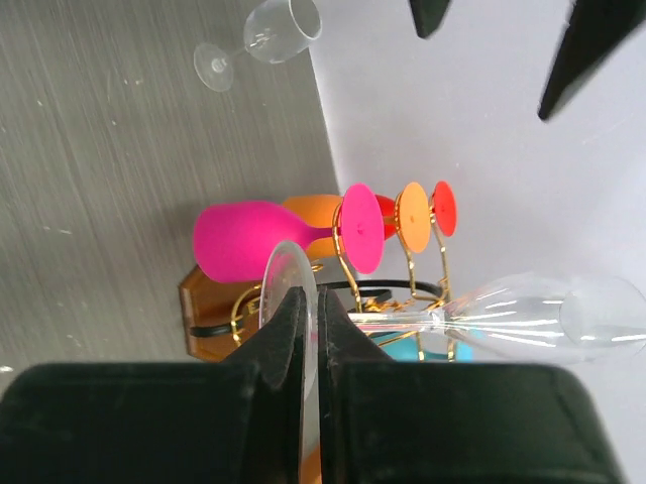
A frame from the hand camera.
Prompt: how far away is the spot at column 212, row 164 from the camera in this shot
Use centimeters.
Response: 56.0 cm.

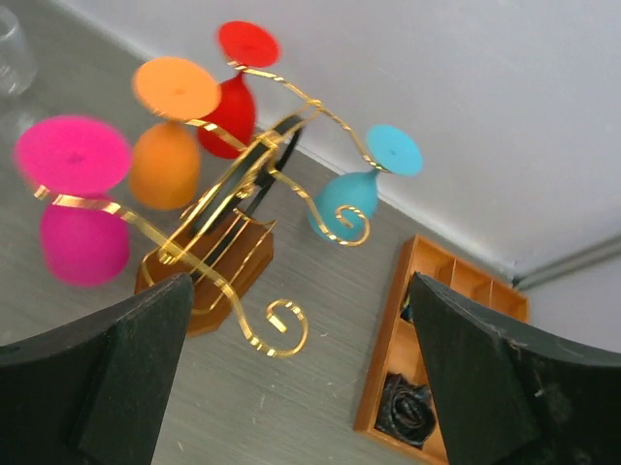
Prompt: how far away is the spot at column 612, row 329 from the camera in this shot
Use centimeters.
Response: 59.4 cm.

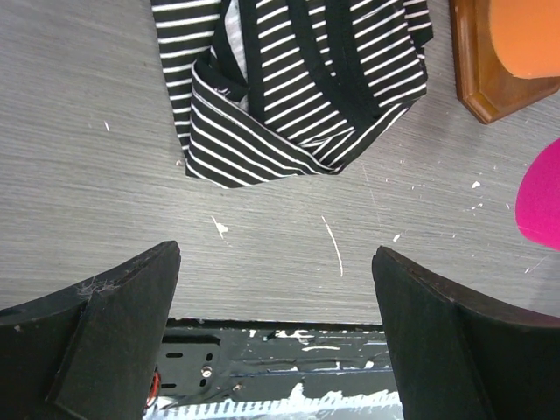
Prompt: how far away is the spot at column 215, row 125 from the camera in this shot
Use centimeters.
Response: 23.8 cm.

